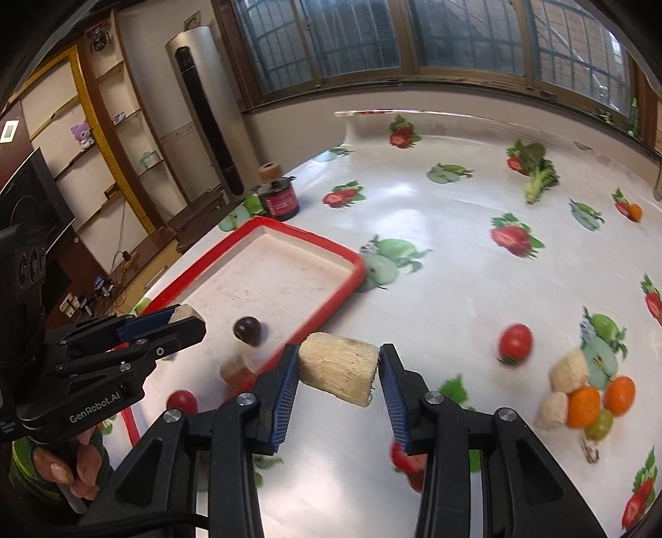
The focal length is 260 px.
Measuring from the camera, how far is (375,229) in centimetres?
32.0

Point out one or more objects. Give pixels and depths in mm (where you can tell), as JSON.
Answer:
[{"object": "tomato", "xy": [181, 401], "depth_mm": 178}, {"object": "beige chunk", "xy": [233, 368], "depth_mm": 220}, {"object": "larger pale cut chunk", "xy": [336, 368], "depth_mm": 104}, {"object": "dark plum", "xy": [248, 330], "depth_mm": 227}, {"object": "green fruit", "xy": [598, 429]}]

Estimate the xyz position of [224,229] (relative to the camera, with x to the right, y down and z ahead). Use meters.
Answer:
(-0.188, -0.093, 0.387)

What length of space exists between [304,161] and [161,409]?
1927 mm

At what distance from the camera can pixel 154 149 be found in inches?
52.53

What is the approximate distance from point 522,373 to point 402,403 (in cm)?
15.9

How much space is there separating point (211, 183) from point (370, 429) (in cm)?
229.9

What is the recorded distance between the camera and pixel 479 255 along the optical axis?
0.25 m

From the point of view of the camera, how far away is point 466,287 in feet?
0.75

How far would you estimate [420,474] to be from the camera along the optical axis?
0.439ft

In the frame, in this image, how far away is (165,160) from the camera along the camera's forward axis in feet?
4.66

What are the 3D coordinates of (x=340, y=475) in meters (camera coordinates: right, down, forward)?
(0.002, 0.136, 0.145)

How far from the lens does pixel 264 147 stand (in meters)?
1.86

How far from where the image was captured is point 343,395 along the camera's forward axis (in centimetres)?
10.4

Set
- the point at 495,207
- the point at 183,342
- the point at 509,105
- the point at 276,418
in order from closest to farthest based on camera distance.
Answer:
the point at 276,418, the point at 183,342, the point at 495,207, the point at 509,105

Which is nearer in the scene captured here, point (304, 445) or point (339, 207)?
point (304, 445)

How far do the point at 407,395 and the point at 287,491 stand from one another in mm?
146

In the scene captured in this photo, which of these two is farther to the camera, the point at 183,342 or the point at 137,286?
the point at 137,286
